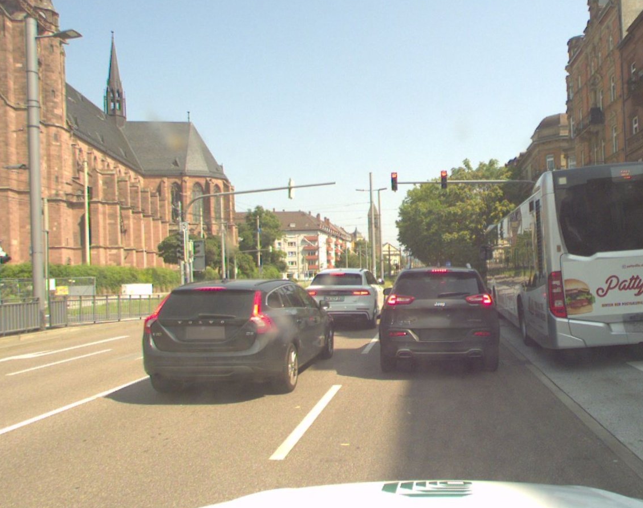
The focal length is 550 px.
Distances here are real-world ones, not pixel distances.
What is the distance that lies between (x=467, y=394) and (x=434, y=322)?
1287 millimetres

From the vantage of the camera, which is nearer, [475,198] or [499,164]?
[475,198]

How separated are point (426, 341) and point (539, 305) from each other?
1855 mm

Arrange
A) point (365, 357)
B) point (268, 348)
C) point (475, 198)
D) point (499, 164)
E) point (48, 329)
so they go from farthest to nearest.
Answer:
point (499, 164) → point (475, 198) → point (48, 329) → point (365, 357) → point (268, 348)

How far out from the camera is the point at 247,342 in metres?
6.85

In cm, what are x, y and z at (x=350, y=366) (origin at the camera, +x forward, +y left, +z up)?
(916, -54, -184)

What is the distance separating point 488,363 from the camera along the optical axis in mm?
8133

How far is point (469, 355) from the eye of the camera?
25.1 feet

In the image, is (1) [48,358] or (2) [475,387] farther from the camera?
(1) [48,358]

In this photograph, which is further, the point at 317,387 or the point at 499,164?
the point at 499,164

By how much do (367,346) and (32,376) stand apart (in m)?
5.85

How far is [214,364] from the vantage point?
6867mm

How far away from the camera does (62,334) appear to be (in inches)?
690

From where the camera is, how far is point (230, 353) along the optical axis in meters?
6.79

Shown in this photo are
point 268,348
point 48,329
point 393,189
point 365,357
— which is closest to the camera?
point 268,348

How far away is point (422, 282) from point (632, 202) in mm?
3291

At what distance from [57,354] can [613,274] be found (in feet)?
38.4

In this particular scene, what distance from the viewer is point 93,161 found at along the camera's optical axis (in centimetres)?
8613

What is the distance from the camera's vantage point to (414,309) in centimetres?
780

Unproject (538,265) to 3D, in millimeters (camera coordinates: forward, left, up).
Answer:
(8087, -3385, -183)

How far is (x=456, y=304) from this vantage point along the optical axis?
7.69m

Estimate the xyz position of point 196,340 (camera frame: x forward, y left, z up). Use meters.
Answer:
(6.94, 1.41, -1.03)

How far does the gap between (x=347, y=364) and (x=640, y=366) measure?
15.0ft
